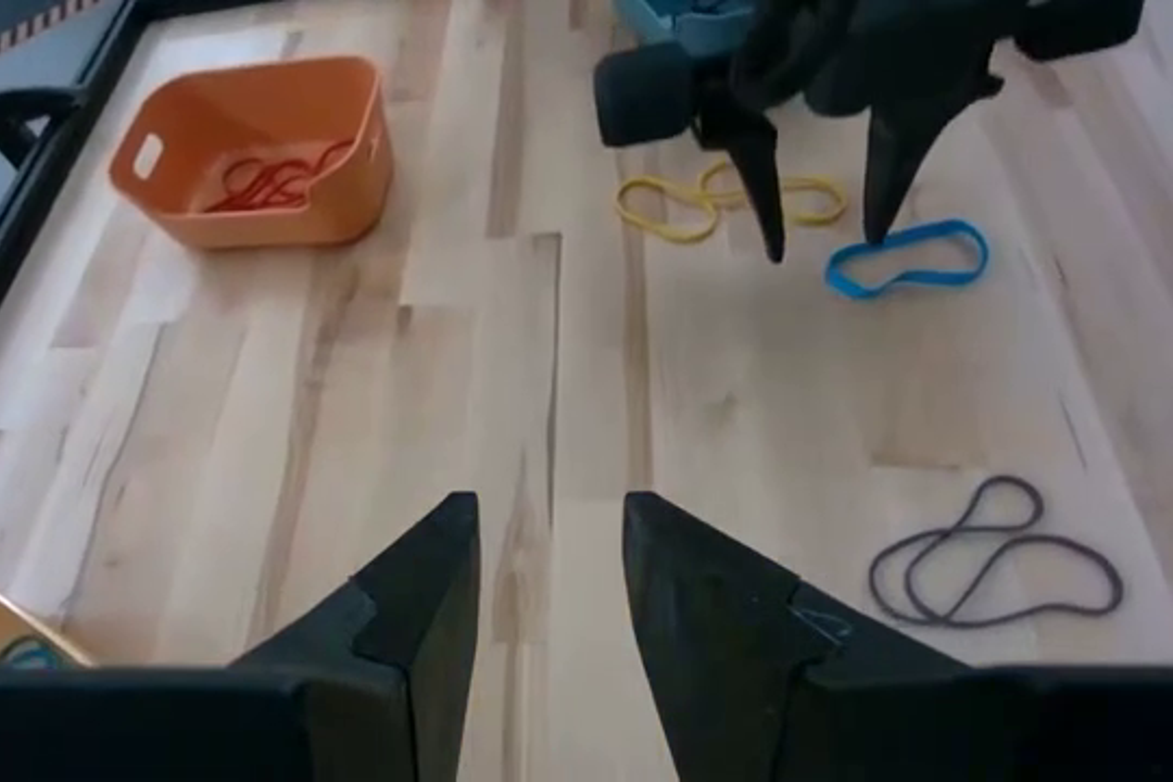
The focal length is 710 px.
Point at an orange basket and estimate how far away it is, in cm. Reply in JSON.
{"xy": [253, 164], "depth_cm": 45.9}
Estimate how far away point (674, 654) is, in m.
0.084
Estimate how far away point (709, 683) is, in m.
0.074
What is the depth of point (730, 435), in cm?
30.8
